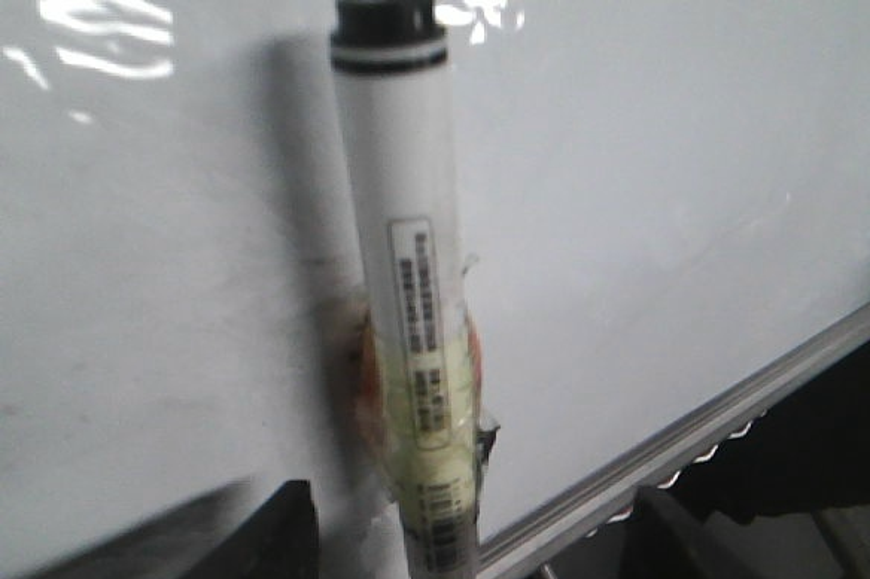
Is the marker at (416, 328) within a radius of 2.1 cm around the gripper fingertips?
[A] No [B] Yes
[A] No
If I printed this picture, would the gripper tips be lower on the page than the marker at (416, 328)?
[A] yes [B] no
[A] yes
